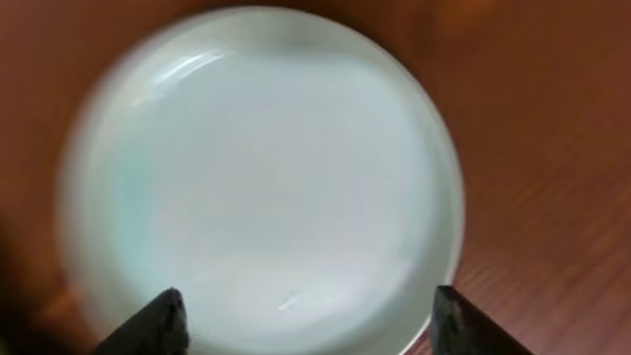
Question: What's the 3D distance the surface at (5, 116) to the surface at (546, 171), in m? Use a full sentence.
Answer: From the surface at (5, 116) to the surface at (546, 171) it is 0.279 metres.

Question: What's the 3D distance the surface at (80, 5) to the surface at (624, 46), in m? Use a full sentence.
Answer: From the surface at (80, 5) to the surface at (624, 46) it is 0.266 metres.

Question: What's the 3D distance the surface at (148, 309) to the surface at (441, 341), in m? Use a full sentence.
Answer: From the surface at (148, 309) to the surface at (441, 341) it is 0.052 metres.

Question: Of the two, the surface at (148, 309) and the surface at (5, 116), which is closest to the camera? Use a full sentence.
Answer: Looking at the surface at (148, 309) and the surface at (5, 116), the camera sits closer to the surface at (148, 309).

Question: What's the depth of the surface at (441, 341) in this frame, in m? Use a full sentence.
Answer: The surface at (441, 341) sits 0.074 metres from the camera.

